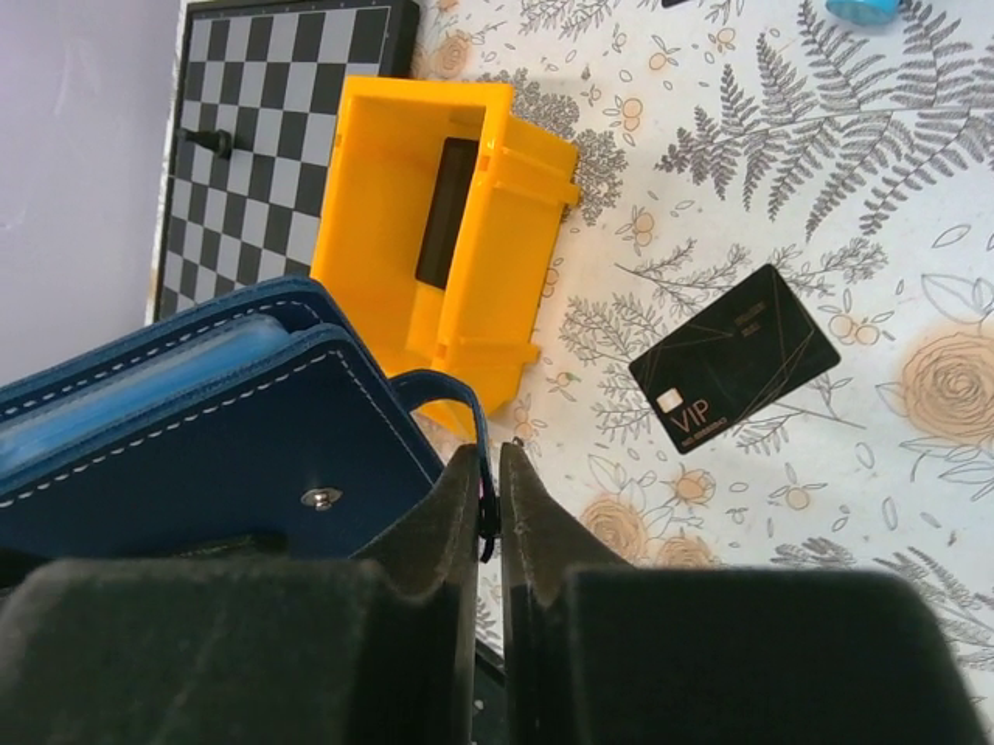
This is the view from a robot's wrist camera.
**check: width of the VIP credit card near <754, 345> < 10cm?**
Yes.

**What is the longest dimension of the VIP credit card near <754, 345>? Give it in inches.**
Looks like 3.2in.

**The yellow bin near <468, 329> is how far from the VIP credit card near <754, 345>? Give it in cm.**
They're about 13.3cm apart.

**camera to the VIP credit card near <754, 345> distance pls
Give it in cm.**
The depth is 27.7cm.

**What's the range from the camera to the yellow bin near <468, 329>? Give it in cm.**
I'd estimate 29.6cm.

